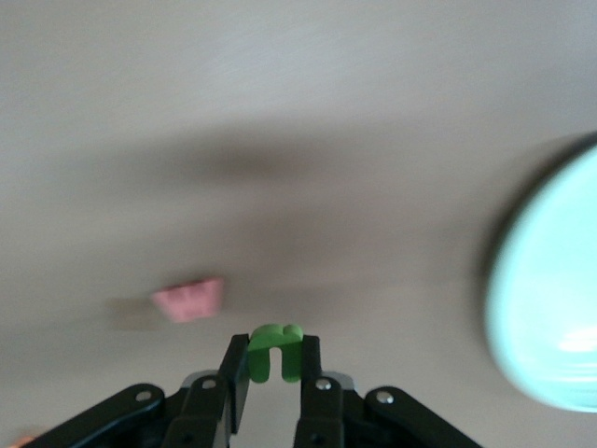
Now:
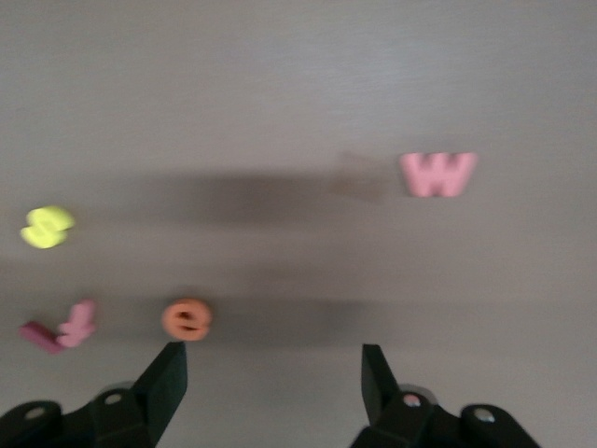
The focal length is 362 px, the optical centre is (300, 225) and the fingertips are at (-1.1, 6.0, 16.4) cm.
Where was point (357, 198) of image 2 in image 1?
[133, 329]
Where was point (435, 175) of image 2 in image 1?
[185, 301]
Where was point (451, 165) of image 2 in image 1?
[198, 292]
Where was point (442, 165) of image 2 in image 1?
[190, 294]
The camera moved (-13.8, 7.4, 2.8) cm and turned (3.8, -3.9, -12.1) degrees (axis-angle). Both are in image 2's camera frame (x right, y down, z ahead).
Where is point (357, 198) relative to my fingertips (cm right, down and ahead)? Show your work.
In image 1: (133, 329)
Lens distortion: small
With the camera's turn undone = (133, 329) rotated by (-3.8, 3.9, 12.1) degrees = (139, 317)
Parallax in x = 139 - 357 = -218 px
Pixels from centre = 139 - 300 = -161 px
Depth = (focal length * move right - pixels from centre * move ahead) / parallax = (362 * (-13.8) - (-161) * 2.8) / (-218) = (-4995.6 - (-450.8)) / (-218) = -4544.8 / (-218) = 20.8 cm
Right of the camera = (x - centre x) * depth / focal length = (357 - 300) * 20.8 / 362 = 3.3 cm
Down from the camera = (y - centre y) * depth / focal length = (198 - 225) * 20.8 / 362 = -1.6 cm
From the fingertips = (right, down, depth) - fingertips = (3.3, -1.6, 20.8) - (-1.1, 6.0, 16.4) = (4.4, -7.6, 4.4) cm
Would the fingertips close on that exact spot? no
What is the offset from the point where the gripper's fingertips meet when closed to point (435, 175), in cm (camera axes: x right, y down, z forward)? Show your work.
In image 1: (185, 301)
Lens distortion: small
With the camera's turn undone = (185, 301) rotated by (-3.8, 3.9, 12.1) degrees = (194, 301)
Parallax in x = 194 - 435 = -241 px
Pixels from centre = 194 - 300 = -106 px
Depth = (focal length * move right - pixels from centre * move ahead) / parallax = (362 * (-13.8) - (-106) * 2.8) / (-241) = (-4995.6 - (-296.8)) / (-241) = -4698.8 / (-241) = 19.5 cm
Right of the camera = (x - centre x) * depth / focal length = (435 - 300) * 19.5 / 362 = 7.3 cm
Down from the camera = (y - centre y) * depth / focal length = (175 - 225) * 19.5 / 362 = -2.7 cm
From the fingertips = (right, down, depth) - fingertips = (7.3, -2.7, 19.5) - (-1.1, 6.0, 16.4) = (8.4, -8.7, 3.1) cm
Would the fingertips close on that exact spot? no
